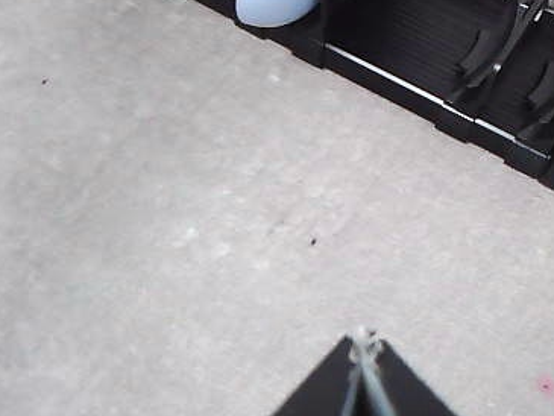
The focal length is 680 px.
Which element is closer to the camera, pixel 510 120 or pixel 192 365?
pixel 192 365

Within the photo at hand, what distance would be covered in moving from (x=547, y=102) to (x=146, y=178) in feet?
0.852

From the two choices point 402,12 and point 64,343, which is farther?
point 402,12

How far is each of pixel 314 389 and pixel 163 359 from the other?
0.313 metres

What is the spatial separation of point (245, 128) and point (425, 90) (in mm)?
122

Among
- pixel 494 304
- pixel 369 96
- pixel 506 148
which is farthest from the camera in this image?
pixel 369 96

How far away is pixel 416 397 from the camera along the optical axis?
10.0cm

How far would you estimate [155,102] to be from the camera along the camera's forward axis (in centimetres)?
47.2

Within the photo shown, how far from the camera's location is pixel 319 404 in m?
0.099

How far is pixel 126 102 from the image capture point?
1.554ft

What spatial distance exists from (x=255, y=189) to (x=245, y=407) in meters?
0.135

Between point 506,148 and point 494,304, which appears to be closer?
point 494,304

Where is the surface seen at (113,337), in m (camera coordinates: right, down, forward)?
(-0.093, 0.075, 0.411)

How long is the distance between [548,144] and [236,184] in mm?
196

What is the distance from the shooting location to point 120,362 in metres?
0.404

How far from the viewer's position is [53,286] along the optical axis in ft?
1.401

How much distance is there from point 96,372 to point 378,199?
193mm

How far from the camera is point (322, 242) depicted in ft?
1.378

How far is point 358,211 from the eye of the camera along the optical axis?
425 mm

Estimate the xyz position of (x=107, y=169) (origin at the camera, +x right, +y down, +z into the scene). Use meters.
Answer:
(-0.107, -0.024, 0.455)

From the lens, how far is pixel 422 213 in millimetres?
420

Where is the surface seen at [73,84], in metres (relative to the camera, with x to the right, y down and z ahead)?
(-0.134, -0.083, 0.484)

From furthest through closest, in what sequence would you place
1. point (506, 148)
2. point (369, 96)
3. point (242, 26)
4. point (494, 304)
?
1. point (242, 26)
2. point (369, 96)
3. point (506, 148)
4. point (494, 304)
